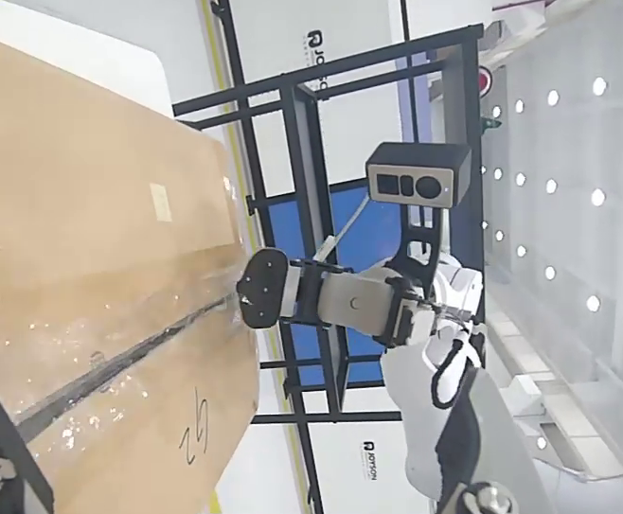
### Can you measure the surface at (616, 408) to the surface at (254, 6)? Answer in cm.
About 537 centimetres, straight-line.

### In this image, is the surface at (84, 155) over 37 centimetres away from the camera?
no

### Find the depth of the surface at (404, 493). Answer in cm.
I'd say 326 centimetres.

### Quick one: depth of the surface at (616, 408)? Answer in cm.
Depth: 518 centimetres.

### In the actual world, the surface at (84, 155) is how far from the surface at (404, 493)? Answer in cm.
~366 centimetres

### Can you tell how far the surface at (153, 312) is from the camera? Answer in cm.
Close to 22 centimetres.

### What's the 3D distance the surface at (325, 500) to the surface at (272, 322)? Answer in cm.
They're about 358 centimetres apart.

